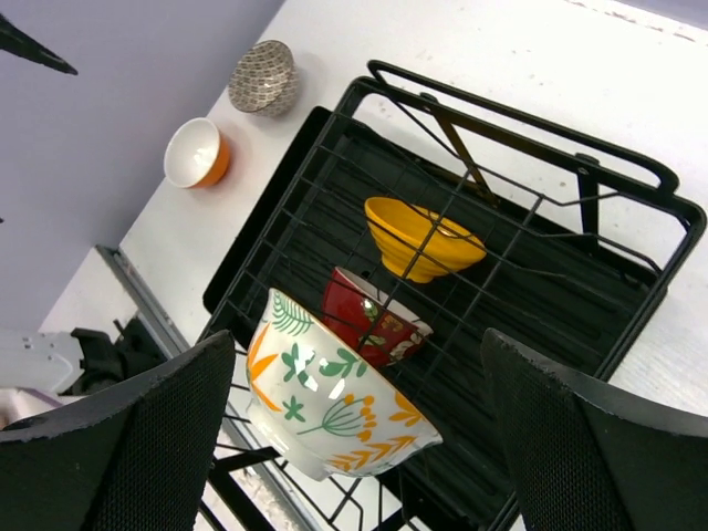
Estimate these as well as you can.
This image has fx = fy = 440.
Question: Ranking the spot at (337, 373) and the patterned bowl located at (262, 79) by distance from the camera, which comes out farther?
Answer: patterned bowl located at (262, 79)

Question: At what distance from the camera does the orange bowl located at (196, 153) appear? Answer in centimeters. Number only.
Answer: 72.6

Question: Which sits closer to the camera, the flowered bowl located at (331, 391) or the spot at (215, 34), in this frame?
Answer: flowered bowl located at (331, 391)

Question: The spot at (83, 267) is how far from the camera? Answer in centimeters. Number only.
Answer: 81.7

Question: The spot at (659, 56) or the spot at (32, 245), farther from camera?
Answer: spot at (32, 245)

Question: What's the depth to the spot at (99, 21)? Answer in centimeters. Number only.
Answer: 60.7

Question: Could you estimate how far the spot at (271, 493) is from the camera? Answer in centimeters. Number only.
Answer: 55.1

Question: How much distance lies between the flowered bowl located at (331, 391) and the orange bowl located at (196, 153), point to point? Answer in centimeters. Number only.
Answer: 65.3

